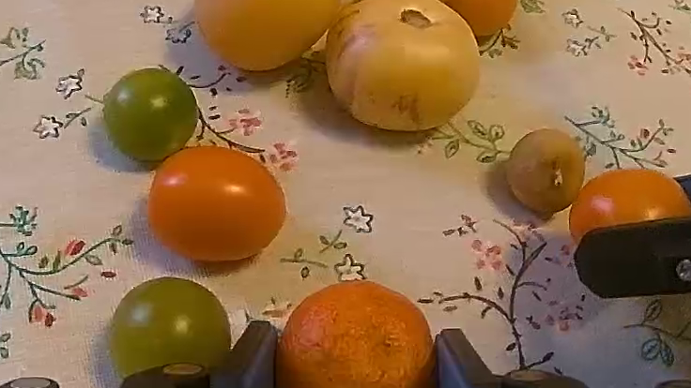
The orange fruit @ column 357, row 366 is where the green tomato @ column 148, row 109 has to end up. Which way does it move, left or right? Right
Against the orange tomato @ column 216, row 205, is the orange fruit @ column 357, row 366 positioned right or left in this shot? Right
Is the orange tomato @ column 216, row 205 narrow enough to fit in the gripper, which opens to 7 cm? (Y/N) Y
